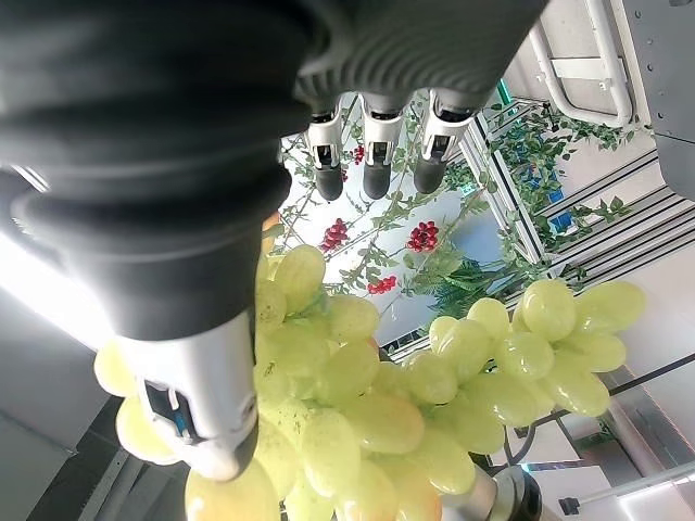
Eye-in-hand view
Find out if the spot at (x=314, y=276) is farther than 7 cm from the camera Yes
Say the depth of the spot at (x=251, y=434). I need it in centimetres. 8.1 cm
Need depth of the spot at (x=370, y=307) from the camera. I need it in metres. 0.124 m
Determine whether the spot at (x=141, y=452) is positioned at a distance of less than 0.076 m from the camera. No
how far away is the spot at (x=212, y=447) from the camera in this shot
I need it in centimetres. 7.4 cm
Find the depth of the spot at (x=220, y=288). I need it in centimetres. 6.1 cm
